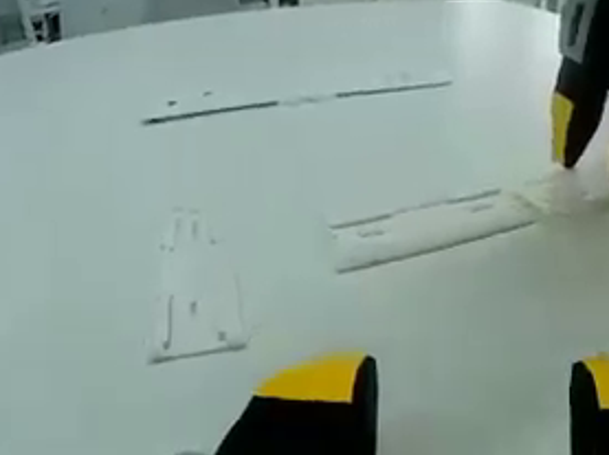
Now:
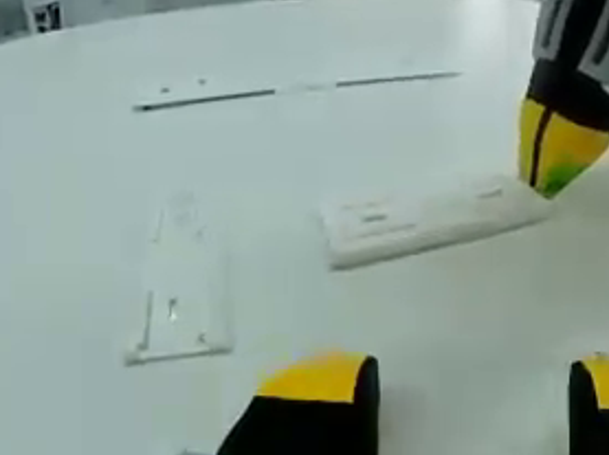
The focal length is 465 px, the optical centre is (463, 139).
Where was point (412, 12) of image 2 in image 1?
[409, 19]
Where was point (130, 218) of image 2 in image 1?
[145, 228]
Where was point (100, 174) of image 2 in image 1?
[112, 185]
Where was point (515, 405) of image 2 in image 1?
[514, 395]
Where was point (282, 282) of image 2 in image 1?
[295, 286]
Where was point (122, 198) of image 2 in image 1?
[135, 209]
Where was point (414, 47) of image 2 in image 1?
[412, 55]
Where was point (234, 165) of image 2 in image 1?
[242, 175]
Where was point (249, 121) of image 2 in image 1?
[255, 132]
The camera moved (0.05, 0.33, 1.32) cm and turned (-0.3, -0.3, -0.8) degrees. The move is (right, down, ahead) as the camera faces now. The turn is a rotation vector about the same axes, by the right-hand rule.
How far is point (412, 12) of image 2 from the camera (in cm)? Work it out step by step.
Same point in image 1: (409, 19)
Lens distortion: small
Corrected for the turn = (409, 19) rotated by (0.3, 0.3, 0.8) degrees = (413, 16)
Parallax in y = 16 - 12 = 4 px, too small to triangulate
Depth by eye: about 76.9 cm
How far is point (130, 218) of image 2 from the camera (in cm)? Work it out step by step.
Same point in image 1: (145, 228)
Lens distortion: too large to triangulate
Depth by eye: about 19.0 cm
